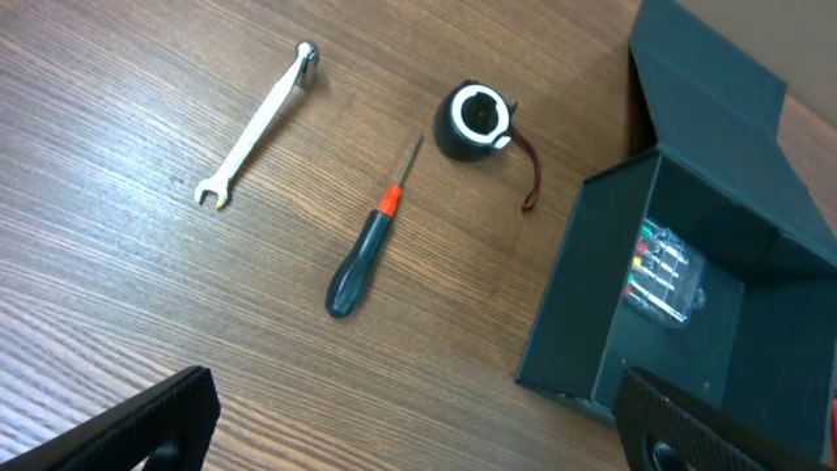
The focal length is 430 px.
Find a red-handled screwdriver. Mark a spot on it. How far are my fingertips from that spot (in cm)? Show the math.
Where the fingertips would meet: pixel (414, 386), depth ≈ 9.5 cm
Red-handled screwdriver: pixel (353, 276), depth ≈ 28.0 cm
Forward = object depth − fingertip depth = 28.0 − 9.5 = 18.5 cm
Right of the fingertips ≈ -4.2 cm
Down from the fingertips ≈ -0.7 cm
Distance = √(forward² + right² + down²) = √(18.5² + (-4.2)² + (-0.7)²) = 19.0 cm
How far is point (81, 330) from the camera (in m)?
0.243
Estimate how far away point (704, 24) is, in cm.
44.6
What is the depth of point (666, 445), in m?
0.078
